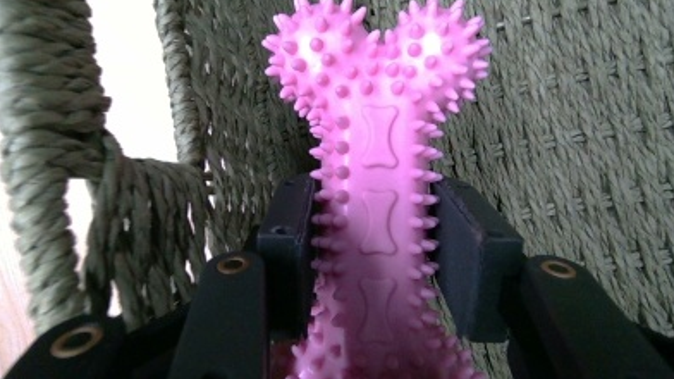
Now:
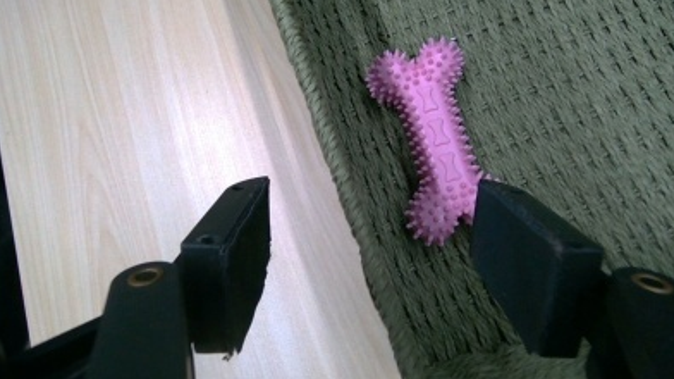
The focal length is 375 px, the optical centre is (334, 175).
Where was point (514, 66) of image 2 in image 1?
[561, 93]
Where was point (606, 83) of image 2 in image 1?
out of view
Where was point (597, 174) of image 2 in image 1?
[645, 289]
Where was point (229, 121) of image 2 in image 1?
[135, 112]
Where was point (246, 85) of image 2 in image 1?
[161, 61]
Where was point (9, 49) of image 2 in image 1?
out of view
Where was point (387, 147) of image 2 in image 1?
hidden
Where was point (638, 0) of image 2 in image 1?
out of view
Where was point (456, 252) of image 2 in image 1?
hidden
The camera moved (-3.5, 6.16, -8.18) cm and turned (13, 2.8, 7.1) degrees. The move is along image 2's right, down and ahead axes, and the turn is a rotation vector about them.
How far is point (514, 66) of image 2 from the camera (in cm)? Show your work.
Match in image 1: (561, 93)
Lens distortion: small
Without the rotation = (561, 93) rotated by (-13, -2.8, -7.1) degrees = (524, 156)
Shift in y = 156 − 66 = 90 px
Pixels from centre = 156 − 175 = -19 px
Depth = (focal length × move down − pixels from centre × move ahead) ÷ shift = (375 × 6.16 − (-19) × (-8.18)) ÷ 90 = (2310 − 155.42) ÷ 90 = 2154.58 ÷ 90 = 23.9 cm
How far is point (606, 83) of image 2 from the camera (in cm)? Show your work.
Match in image 1: out of view, so can't triangulate
Depth ≈ 22.9 cm
